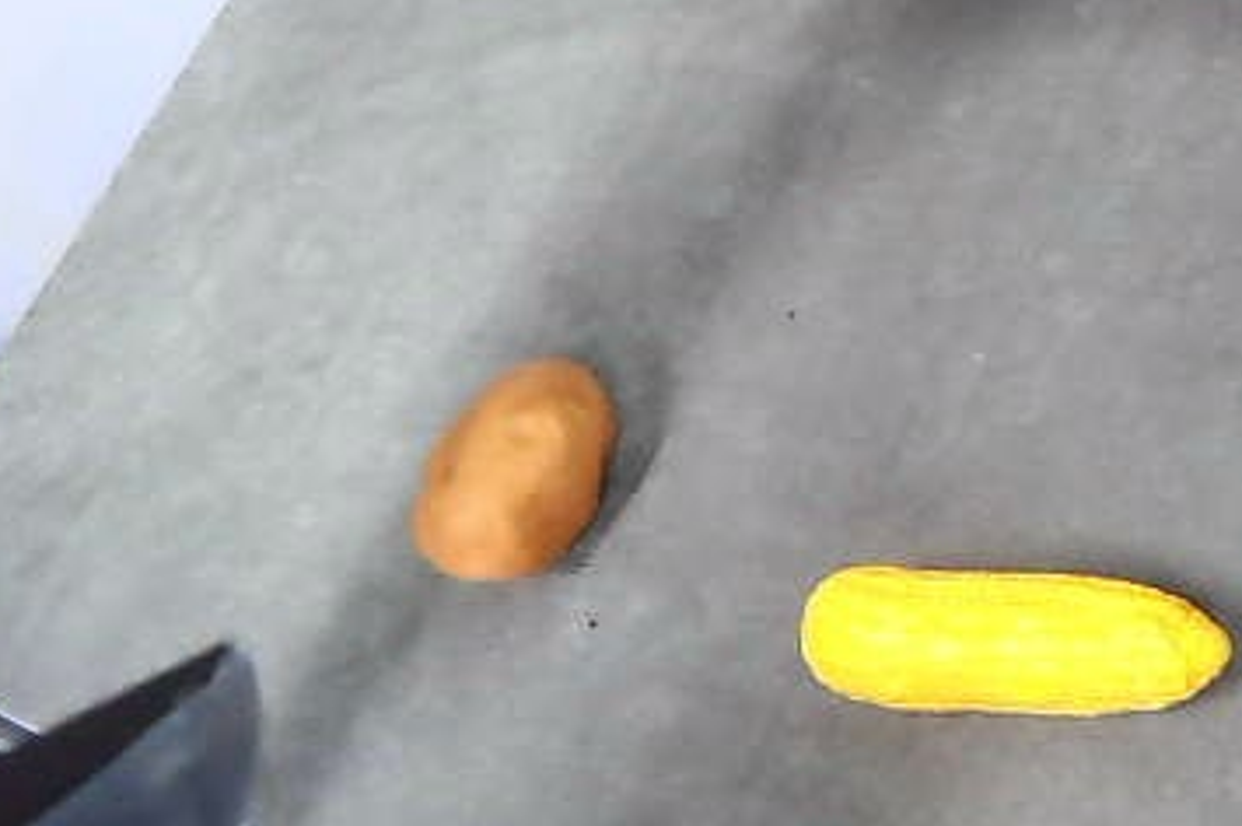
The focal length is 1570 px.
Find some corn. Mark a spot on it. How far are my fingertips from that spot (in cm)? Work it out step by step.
Where the fingertips would meet: pixel (821, 680), depth ~ 13.4 cm
Corn: pixel (939, 642), depth ~ 46.4 cm
Forward = object depth - fingertip depth = 46.4 - 13.4 = 33.0 cm
Right of the fingertips ~ 3.5 cm
Down from the fingertips ~ 5.3 cm
Straight-line distance = sqrt(forward**2 + right**2 + down**2) = sqrt(33.0**2 + 3.5**2 + 5.3**2) = 33.6 cm
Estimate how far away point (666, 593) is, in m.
0.576
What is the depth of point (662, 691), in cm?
55.5
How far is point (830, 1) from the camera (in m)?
0.693
